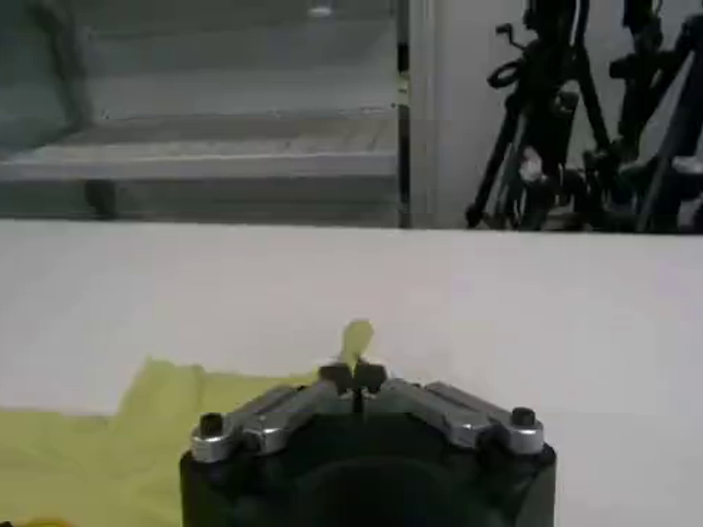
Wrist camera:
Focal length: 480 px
In the real scene, pixel column 72, row 433 and pixel column 352, row 82 are separated by 104.6 centimetres, point to point.
The camera is separated from pixel column 261, row 332 by 28.5 centimetres.
Out of pixel column 381, row 90 and pixel column 72, row 433, closest to the camera is pixel column 72, row 433.
